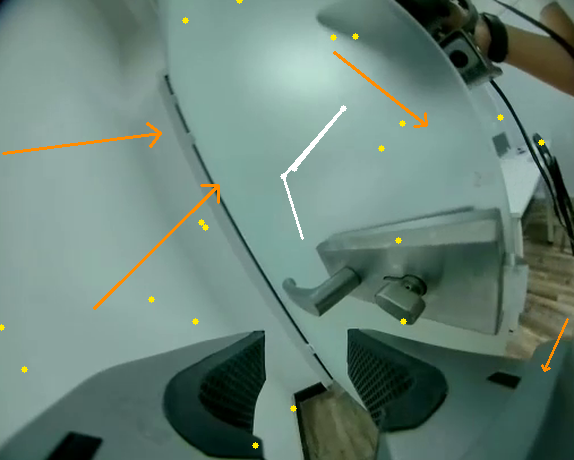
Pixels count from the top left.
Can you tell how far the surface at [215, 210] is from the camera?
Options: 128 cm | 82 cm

82 cm

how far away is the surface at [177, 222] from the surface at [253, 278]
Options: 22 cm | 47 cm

47 cm

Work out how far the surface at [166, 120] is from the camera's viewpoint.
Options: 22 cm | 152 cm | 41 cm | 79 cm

79 cm

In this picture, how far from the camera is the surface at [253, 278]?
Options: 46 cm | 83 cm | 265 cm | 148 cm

83 cm

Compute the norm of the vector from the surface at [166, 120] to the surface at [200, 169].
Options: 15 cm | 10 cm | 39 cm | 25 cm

39 cm

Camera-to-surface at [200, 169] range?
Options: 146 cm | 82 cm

82 cm

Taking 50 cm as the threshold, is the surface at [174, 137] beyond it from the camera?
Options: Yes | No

Yes

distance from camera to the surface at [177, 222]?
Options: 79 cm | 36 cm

79 cm

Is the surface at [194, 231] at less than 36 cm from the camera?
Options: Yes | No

No

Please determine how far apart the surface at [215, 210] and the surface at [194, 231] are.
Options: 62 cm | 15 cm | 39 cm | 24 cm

15 cm

